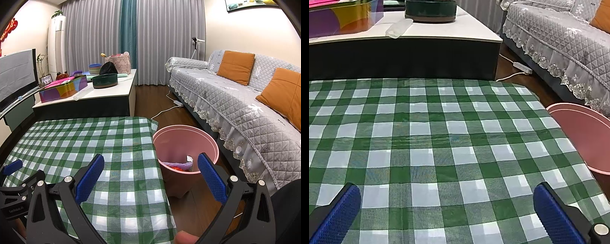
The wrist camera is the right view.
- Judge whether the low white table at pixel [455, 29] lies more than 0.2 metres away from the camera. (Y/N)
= Y
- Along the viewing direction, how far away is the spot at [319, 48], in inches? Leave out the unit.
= 14.7
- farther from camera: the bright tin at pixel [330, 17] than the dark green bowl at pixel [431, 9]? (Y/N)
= N
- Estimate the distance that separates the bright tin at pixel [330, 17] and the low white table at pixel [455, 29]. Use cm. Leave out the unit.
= 28.9
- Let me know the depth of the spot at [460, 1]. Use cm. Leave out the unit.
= 201.4
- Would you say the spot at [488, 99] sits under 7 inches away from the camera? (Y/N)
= N
